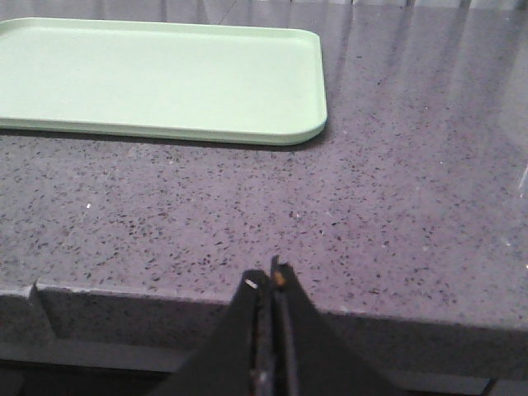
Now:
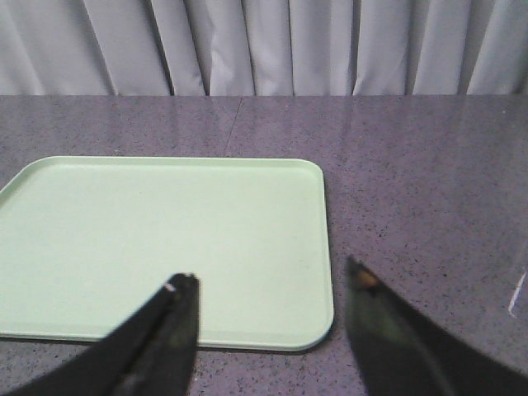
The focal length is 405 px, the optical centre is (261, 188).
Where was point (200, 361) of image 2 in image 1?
[177, 152]
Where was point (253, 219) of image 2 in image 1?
[243, 67]
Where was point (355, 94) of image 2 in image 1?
[354, 3]
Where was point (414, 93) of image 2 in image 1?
[416, 5]
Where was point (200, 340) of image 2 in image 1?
[179, 134]
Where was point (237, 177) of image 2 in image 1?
[227, 42]
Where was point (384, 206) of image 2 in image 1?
[383, 67]
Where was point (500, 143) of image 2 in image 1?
[504, 36]
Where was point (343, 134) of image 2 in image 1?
[342, 25]
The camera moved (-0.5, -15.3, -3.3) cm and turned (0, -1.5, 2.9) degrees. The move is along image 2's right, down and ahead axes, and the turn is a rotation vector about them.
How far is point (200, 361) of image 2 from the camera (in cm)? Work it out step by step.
Match in image 1: (177, 152)
Lens distortion: small
Corrected for the turn = (177, 152) rotated by (0, 1.5, -2.9) degrees = (186, 156)
Disparity in y = 156 - 361 = -205 px
Pixels from centre = 156 - 188 = -32 px
Depth = (focal length × move down - pixels from centre × move ahead) / disparity = (405 × (-15.3) - (-32) × (-3.3)) / (-205) = (-6196.5 - 105.6) / (-205) = -6302.1 / (-205) = 30.7 cm
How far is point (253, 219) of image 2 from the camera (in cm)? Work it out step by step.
Match in image 1: (243, 67)
Lens distortion: small
Corrected for the turn = (243, 67) rotated by (0, 1.5, -2.9) degrees = (248, 68)
Disparity in y = 68 - 219 = -151 px
Pixels from centre = 68 - 188 = -120 px
Depth = (focal length × move down - pixels from centre × move ahead) / disparity = (405 × (-15.3) - (-120) × (-3.3)) / (-151) = (-6196.5 - 396) / (-151) = -6592.5 / (-151) = 43.7 cm
